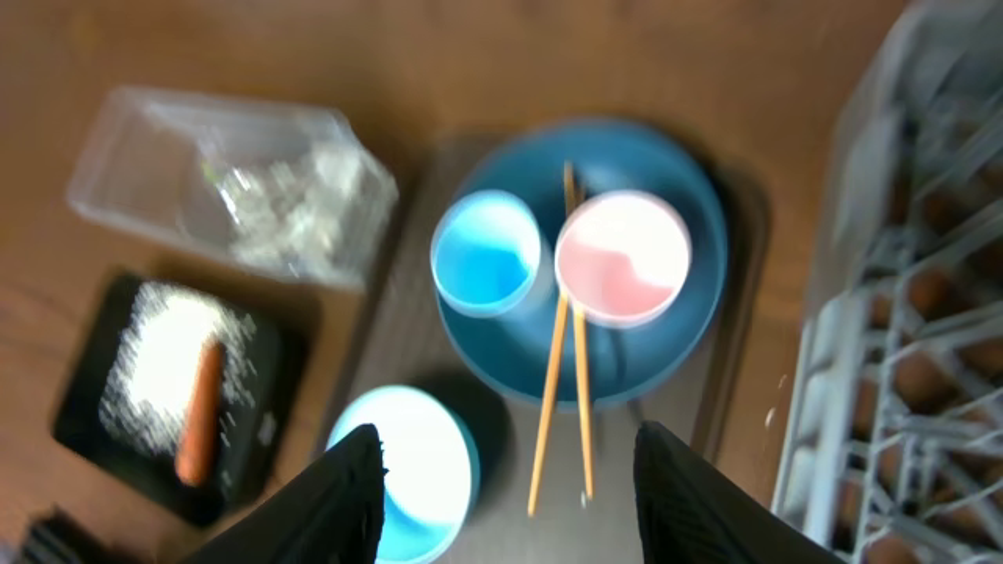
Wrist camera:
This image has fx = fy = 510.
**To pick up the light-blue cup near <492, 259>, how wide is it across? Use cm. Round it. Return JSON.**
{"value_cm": 8}

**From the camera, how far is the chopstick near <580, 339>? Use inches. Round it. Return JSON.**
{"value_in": 13}

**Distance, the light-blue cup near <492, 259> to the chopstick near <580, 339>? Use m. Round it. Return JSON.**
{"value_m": 0.08}

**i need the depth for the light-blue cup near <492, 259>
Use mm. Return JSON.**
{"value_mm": 345}

